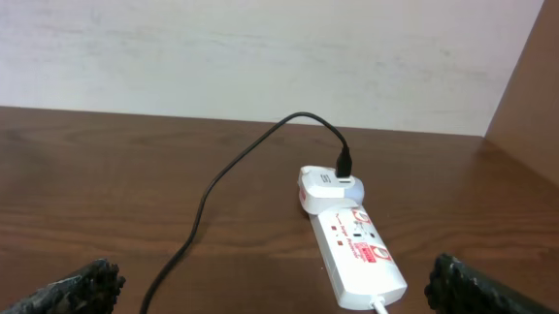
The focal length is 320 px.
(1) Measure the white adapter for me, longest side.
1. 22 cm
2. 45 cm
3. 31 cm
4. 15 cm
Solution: 4
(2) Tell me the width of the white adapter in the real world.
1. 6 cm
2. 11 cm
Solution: 1
